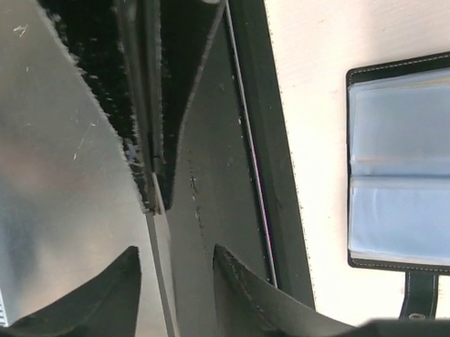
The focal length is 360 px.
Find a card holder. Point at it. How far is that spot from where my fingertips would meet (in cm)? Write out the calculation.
Where the fingertips would meet: pixel (176, 253), depth ~ 14.9 cm
Card holder: pixel (409, 115), depth ~ 25.4 cm
Forward = object depth - fingertip depth = 25.4 - 14.9 = 10.5 cm
Right of the fingertips ~ 16.7 cm
Down from the fingertips ~ -8.7 cm
Straight-line distance = sqrt(forward**2 + right**2 + down**2) = sqrt(10.5**2 + 16.7**2 + (-8.7)**2) = 21.6 cm
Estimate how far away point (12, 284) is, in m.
0.57
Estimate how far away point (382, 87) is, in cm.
26.1
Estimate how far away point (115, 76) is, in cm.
8.6
